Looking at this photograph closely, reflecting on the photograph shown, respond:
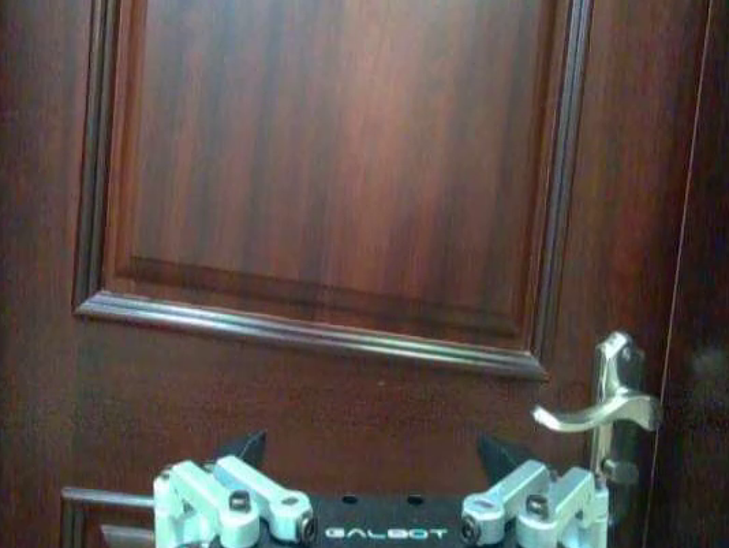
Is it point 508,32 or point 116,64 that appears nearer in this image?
point 116,64

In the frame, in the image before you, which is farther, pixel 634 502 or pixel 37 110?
pixel 634 502

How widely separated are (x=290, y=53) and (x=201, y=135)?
0.098 m

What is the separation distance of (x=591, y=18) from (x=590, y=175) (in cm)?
10.9

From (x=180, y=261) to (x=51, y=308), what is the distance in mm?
118

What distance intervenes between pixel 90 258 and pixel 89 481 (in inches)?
5.99

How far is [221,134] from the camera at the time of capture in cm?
40.2

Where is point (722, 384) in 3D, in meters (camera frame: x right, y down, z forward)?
(0.300, 0.070, 0.380)

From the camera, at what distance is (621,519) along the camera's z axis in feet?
1.419

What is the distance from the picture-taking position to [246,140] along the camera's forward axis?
0.404m

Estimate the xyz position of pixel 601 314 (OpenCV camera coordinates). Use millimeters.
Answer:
(227, 30, 435)

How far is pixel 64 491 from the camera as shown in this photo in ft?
1.277

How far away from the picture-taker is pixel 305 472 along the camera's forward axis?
0.409 metres

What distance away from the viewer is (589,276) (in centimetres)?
43.3

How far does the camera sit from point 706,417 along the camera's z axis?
389 mm

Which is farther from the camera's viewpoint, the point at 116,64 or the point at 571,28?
the point at 571,28

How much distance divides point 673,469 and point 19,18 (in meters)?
0.655

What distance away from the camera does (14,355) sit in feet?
1.258

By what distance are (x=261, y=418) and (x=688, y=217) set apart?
422mm

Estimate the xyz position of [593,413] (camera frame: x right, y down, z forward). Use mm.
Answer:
(197, 90, 387)

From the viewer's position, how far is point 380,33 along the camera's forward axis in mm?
415
